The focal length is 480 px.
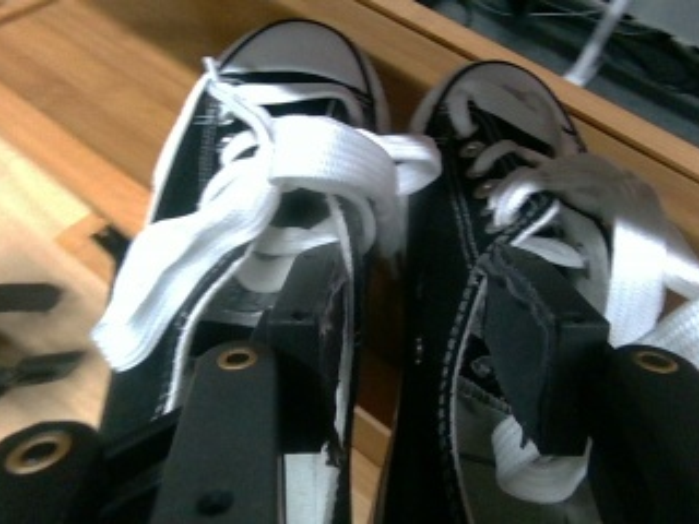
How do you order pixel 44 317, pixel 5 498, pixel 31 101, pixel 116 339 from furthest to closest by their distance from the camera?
pixel 44 317 > pixel 31 101 > pixel 116 339 > pixel 5 498

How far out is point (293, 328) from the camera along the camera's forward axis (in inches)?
2.89

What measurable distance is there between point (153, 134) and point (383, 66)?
0.13m

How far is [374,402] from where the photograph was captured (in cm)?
17.6

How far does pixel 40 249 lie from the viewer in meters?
0.40

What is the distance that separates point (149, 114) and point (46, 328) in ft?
0.73

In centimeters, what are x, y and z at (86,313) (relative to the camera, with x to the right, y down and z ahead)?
(-20.5, 4.0, 37.8)

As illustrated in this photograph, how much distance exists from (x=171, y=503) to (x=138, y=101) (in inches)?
9.33

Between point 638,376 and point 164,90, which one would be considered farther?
point 164,90

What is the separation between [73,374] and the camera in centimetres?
35.4

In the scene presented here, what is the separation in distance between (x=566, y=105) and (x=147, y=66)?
0.757 feet

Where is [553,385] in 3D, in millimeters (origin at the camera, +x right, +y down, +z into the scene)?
(32, 19, 72)

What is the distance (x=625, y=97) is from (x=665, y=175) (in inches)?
61.83

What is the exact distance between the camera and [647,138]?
0.832ft

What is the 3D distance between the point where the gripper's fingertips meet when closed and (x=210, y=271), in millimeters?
48

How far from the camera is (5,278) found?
0.39 meters

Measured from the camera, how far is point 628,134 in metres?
0.25

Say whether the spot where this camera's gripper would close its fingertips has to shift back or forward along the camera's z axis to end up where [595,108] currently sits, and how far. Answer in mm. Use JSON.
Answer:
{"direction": "forward", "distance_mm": 150}

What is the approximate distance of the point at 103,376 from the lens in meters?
0.35

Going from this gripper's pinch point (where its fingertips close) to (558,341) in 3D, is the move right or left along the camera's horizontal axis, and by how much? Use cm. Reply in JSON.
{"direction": "right", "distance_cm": 1.8}

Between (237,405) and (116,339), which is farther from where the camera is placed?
(116,339)

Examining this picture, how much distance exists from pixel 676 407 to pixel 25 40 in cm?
32.1

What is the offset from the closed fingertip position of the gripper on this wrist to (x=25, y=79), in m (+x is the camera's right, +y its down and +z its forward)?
(-0.175, -0.098, 0.130)

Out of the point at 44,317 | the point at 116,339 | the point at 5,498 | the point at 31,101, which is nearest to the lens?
the point at 5,498

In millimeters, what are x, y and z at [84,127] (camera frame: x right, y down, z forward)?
(-126, -64, 230)

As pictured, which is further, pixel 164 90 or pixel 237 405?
pixel 164 90

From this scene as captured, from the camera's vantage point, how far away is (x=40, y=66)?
24.8 cm
